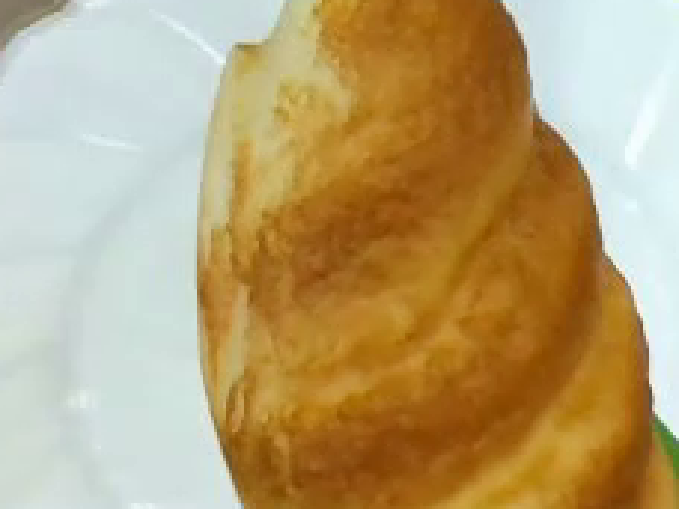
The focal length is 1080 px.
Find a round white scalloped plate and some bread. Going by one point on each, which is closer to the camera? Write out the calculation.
Round white scalloped plate: pixel (34, 337), depth ≈ 22.6 cm
Bread: pixel (424, 346), depth ≈ 9.8 cm
Compare the depths: 9.8 < 22.6
Closer to the camera: bread
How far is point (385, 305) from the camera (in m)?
0.099
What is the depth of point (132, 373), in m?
0.236
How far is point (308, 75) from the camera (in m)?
0.104
